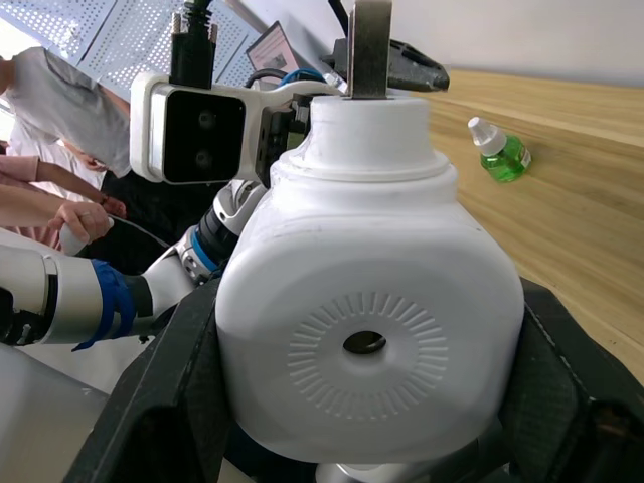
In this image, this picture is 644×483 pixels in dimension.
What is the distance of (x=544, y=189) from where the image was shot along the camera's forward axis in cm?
37.0

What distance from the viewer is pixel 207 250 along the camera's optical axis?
1.080ft

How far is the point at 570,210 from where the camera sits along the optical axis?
1.112 feet

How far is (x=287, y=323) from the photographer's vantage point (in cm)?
7.0

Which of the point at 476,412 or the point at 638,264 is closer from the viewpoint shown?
the point at 476,412

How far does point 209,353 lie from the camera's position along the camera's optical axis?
0.07 meters

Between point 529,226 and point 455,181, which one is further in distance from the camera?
point 529,226

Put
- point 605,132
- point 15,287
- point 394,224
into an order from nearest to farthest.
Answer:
point 394,224
point 15,287
point 605,132

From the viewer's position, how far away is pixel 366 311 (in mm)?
71

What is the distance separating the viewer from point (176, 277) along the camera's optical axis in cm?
35.1

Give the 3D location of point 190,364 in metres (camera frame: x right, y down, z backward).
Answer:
(-0.021, 0.020, -0.063)

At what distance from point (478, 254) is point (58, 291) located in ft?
1.02

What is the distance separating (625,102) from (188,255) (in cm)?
41.7

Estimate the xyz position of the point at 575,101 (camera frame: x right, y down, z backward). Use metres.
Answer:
(0.260, -0.143, -0.395)

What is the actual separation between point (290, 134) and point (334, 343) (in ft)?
0.44

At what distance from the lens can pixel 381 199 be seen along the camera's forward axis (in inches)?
2.64

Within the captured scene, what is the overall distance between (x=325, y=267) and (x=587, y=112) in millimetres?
424

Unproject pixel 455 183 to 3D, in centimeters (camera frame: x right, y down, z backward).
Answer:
(2.5, -1.1, -7.2)

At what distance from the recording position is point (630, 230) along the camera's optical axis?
0.29 meters

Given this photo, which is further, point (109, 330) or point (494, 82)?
point (494, 82)

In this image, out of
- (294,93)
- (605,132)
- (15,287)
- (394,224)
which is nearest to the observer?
(394,224)

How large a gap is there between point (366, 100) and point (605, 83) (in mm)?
442

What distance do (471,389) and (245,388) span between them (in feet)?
0.14
